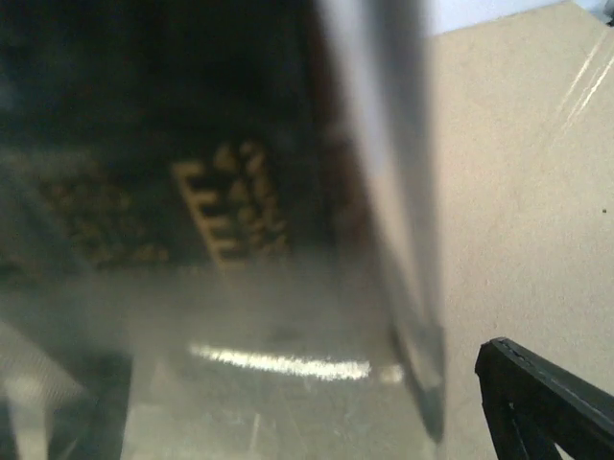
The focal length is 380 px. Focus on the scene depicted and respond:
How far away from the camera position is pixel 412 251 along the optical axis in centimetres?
21.7

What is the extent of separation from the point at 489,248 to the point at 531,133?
103 mm

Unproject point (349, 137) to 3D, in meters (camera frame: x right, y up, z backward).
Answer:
(0.031, 0.066, -0.272)

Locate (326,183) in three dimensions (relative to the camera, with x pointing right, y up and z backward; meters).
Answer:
(0.013, 0.030, -0.251)

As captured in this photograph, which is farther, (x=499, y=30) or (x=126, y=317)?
(x=499, y=30)

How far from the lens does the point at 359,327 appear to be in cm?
19.6

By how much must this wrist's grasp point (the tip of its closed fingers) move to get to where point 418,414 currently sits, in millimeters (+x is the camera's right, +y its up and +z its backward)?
(51, -53, -76)

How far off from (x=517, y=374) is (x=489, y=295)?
5.23 inches

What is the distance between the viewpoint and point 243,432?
0.174 m

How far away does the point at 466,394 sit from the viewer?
0.573 ft

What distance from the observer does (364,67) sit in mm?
310

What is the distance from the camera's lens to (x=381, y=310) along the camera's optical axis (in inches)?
7.89

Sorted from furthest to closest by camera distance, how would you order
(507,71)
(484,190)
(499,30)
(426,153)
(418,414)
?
(499,30) > (507,71) > (426,153) > (484,190) > (418,414)

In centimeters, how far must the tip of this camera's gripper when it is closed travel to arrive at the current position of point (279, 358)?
10.1

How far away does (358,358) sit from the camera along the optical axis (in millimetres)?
188

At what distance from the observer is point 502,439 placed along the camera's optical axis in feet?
0.275

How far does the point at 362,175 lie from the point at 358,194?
1.6cm

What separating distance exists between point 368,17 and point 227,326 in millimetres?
264

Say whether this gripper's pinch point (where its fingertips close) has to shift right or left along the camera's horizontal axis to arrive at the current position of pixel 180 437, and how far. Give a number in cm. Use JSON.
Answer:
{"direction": "left", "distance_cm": 6.0}

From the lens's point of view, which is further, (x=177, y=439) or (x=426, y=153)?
(x=426, y=153)

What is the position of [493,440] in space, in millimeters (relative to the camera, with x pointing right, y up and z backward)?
(44, -50, -88)

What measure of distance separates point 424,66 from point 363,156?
0.112 meters

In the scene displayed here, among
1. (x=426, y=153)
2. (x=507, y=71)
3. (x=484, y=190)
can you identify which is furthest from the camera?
(x=507, y=71)

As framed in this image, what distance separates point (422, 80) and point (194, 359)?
10.32 inches

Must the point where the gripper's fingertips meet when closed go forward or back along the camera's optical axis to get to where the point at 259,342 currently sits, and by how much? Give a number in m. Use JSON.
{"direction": "forward", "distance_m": 0.100}

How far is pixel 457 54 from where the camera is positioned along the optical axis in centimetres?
31.3
